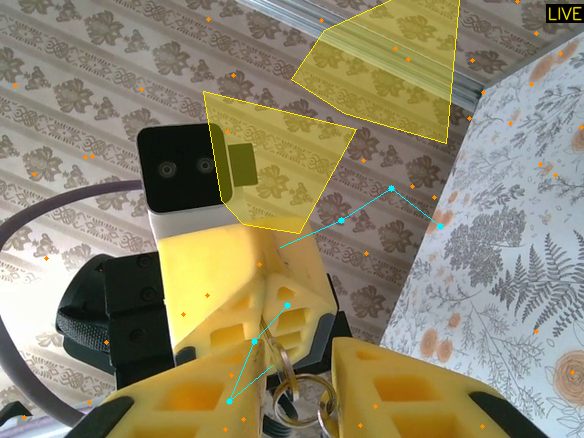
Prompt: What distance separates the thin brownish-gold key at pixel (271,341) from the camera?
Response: 10.7 cm.

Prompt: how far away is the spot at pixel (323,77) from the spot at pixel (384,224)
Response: 31.5 cm.

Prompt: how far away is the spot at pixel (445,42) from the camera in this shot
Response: 62.0 cm.

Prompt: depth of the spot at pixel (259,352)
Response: 8.3 cm.

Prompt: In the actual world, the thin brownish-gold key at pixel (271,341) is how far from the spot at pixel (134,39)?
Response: 74.7 cm.

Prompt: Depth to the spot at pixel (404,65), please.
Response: 68.9 cm.

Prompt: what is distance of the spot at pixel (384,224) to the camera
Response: 71.1 cm.

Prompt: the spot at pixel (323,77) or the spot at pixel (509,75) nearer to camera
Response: The spot at pixel (509,75).

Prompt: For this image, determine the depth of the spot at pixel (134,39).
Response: 67.7 cm.

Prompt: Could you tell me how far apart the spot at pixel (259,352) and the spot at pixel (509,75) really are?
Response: 69.3 cm.

